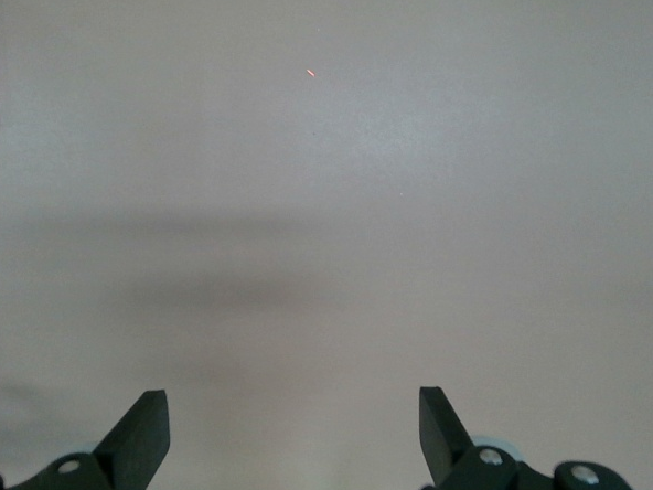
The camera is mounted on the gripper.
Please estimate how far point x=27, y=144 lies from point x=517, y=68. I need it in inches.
Roughly 25.3 inches.
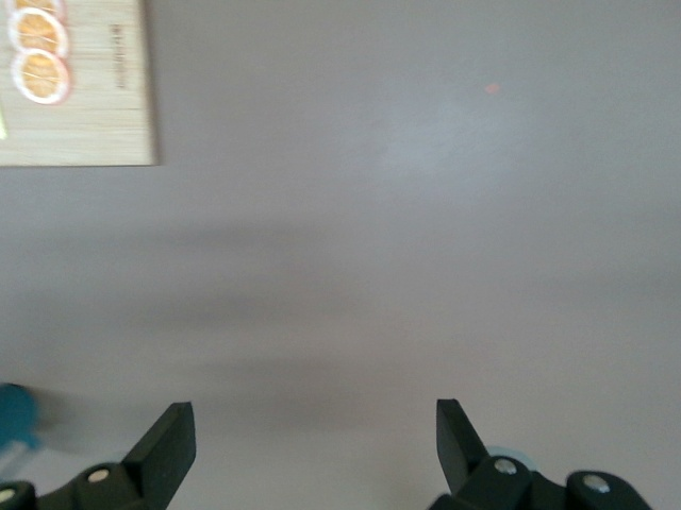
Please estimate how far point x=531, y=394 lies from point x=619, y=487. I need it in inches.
Roughly 21.2 inches.
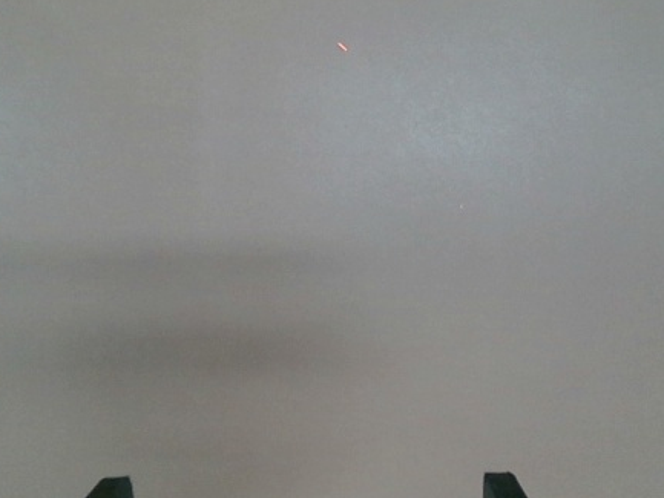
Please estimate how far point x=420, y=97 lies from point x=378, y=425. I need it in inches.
Roughly 13.5 inches.
